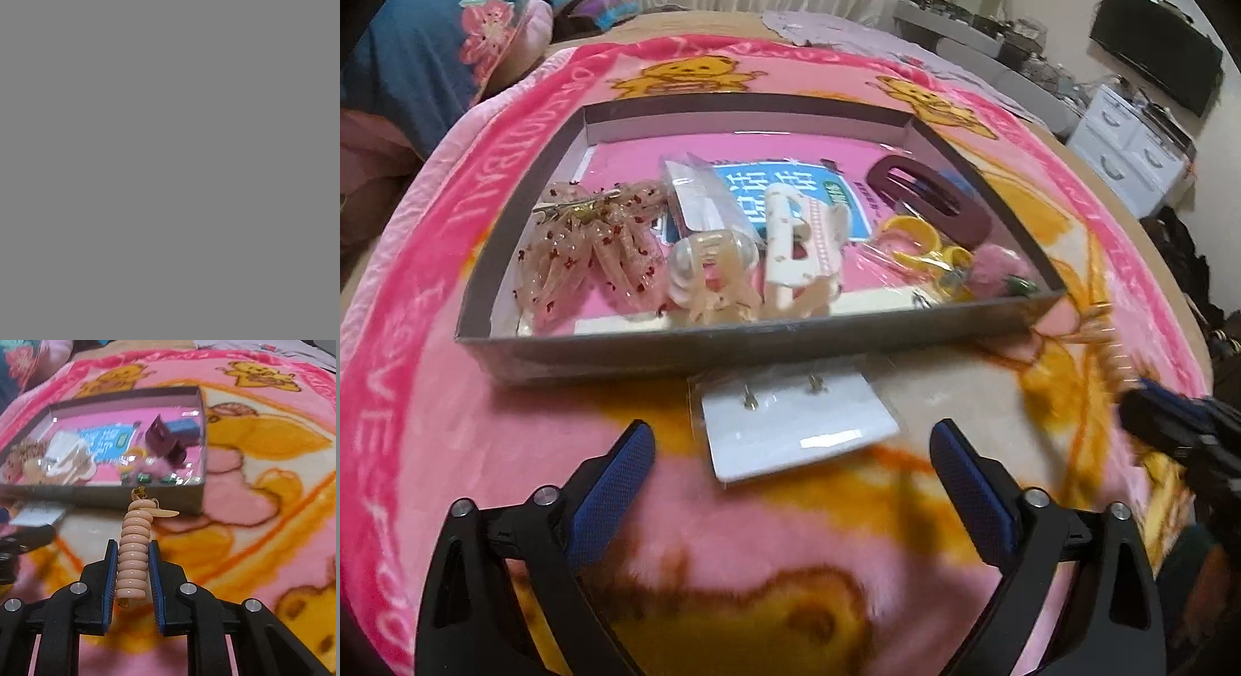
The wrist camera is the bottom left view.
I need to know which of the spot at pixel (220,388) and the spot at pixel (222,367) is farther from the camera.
The spot at pixel (222,367).
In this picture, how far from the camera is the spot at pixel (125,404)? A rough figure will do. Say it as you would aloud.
Three hundred forty-four millimetres.
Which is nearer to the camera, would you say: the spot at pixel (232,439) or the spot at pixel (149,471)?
The spot at pixel (149,471).
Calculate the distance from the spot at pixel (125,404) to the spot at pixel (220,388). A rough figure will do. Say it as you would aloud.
One hundred ninety-seven millimetres.
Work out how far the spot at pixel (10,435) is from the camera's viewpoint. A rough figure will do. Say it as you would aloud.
Three hundred seventy-five millimetres.
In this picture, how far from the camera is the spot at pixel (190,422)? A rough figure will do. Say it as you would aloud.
Two hundred fifty-four millimetres.
